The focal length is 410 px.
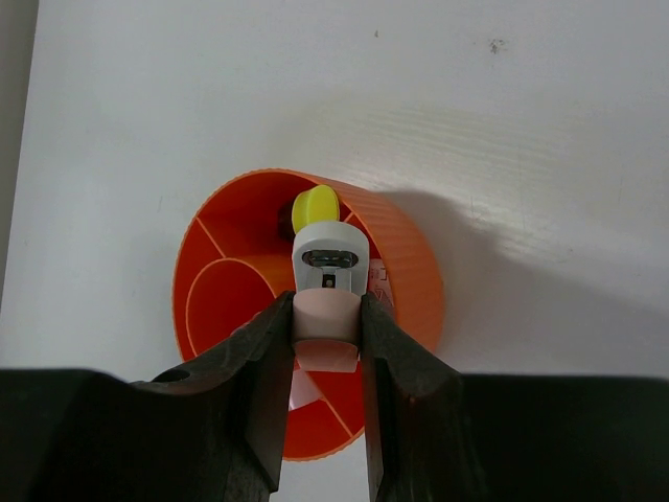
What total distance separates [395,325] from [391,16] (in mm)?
239

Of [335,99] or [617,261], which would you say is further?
[335,99]

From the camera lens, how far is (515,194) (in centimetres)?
23.6

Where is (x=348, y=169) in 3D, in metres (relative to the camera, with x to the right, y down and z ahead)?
(0.003, -0.055, 0.291)

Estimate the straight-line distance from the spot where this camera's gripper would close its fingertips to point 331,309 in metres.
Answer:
0.020

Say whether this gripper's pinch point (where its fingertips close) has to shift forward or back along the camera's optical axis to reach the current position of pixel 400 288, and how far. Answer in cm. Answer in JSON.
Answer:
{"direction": "forward", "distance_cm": 3.4}

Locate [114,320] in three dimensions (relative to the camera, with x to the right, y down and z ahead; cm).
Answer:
(-25.0, 7.9, 44.4)

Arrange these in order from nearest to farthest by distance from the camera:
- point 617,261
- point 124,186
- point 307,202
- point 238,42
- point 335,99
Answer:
point 307,202 → point 617,261 → point 335,99 → point 238,42 → point 124,186

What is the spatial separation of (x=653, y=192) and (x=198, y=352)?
24.1 cm

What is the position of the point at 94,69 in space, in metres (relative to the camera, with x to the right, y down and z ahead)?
(-0.277, -0.198, 0.451)

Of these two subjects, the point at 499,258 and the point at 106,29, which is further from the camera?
the point at 106,29

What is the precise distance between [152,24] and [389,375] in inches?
17.66

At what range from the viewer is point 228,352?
9.0cm

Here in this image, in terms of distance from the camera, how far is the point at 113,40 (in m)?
0.430

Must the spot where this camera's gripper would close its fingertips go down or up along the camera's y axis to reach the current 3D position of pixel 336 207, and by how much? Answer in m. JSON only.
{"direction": "up", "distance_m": 0.037}

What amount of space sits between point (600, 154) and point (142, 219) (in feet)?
1.288

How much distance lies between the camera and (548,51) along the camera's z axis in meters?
0.225

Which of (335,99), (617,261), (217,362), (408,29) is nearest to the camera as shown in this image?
(217,362)

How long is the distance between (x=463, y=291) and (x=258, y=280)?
0.124m

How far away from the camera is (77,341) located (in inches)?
19.08

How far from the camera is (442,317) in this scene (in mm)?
246

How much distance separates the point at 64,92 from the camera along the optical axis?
0.484 meters

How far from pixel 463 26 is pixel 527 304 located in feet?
0.561

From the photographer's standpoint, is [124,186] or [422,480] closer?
[422,480]

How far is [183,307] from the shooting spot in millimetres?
249

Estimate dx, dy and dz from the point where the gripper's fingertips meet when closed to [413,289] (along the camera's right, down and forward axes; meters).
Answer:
(0.039, 0.001, 0.049)

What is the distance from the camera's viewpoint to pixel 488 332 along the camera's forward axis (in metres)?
0.245
